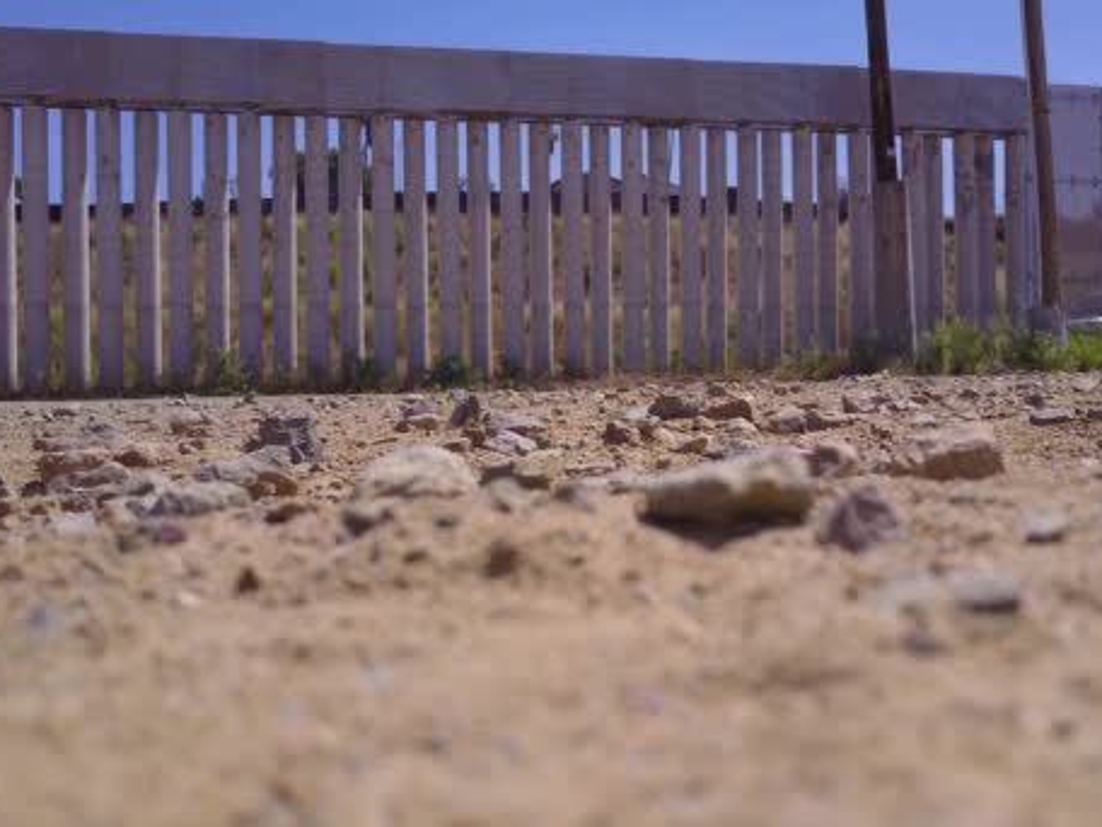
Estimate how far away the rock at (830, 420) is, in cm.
638.7
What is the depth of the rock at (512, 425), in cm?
648.8
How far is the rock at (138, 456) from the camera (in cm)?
582.0
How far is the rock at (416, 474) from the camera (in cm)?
362.5
